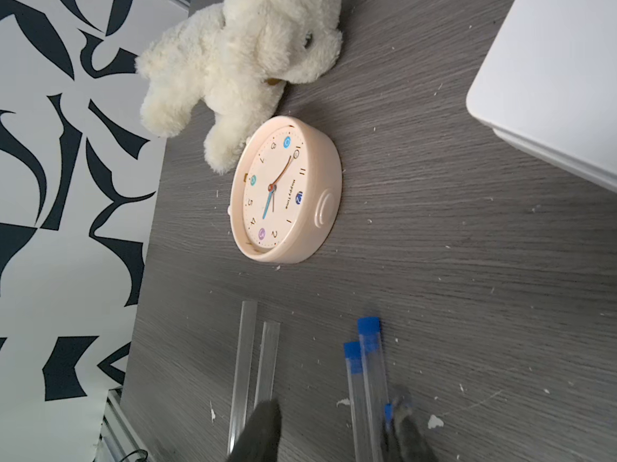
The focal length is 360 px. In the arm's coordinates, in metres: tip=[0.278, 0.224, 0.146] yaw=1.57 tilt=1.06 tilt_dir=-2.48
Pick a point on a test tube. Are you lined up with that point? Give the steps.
Test tube: at (352, 349)
Spot straight below the gripper: (541, 378)
Offset right in the image ≈ -0.113 m
Offset up in the image ≈ 0.009 m
Image right, in the arm's axes = (cos(yaw), sin(yaw)) = (cos(1.57), sin(1.57)) = (0.001, 1.000)
Image up, in the arm's axes = (-sin(yaw), cos(yaw)) = (-1.000, 0.001)
Move = offset right × image right + offset up × image up = -0.113 × (0.001, 1.000) + 0.009 × (-1.000, 0.001) = (-0.009, -0.113) m
Goal = tip + move = (0.278, 0.224) + (-0.009, -0.113) = (0.269, 0.111) m
Length of the move = √((-0.009)² + (-0.113)²) = 0.113 m
Lined up (within 0.02 m)? 0.113 ≥ 0.02, so no
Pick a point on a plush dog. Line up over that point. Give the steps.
Plush dog: at (259, 41)
Spot straight below the gripper: (541, 378)
Offset right in the image ≈ -0.134 m
Offset up in the image ≈ 0.215 m
Image right, in the arm's axes = (cos(yaw), sin(yaw)) = (cos(1.57), sin(1.57)) = (0.001, 1.000)
Image up, in the arm's axes = (-sin(yaw), cos(yaw)) = (-1.000, 0.001)
Move = offset right × image right + offset up × image up = -0.134 × (0.001, 1.000) + 0.215 × (-1.000, 0.001) = (-0.215, -0.134) m
Goal = tip + move = (0.278, 0.224) + (-0.215, -0.134) = (0.063, 0.090) m
Length of the move = √((-0.215)² + (-0.134)²) = 0.253 m
Lined up before the move (within 0.02 m)? 0.253 ≥ 0.02, so no
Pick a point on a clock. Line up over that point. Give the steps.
Clock: at (287, 180)
Spot straight below the gripper: (541, 378)
Offset right in the image ≈ -0.167 m
Offset up in the image ≈ 0.134 m
Image right, in the arm's axes = (cos(yaw), sin(yaw)) = (cos(1.57), sin(1.57)) = (0.001, 1.000)
Image up, in the arm's axes = (-sin(yaw), cos(yaw)) = (-1.000, 0.001)
Move = offset right × image right + offset up × image up = -0.167 × (0.001, 1.000) + 0.134 × (-1.000, 0.001) = (-0.134, -0.167) m
Goal = tip + move = (0.278, 0.224) + (-0.134, -0.167) = (0.144, 0.057) m
Length of the move = √((-0.134)² + (-0.167)²) = 0.214 m
Lined up before the move (within 0.02 m)? 0.214 ≥ 0.02, so no
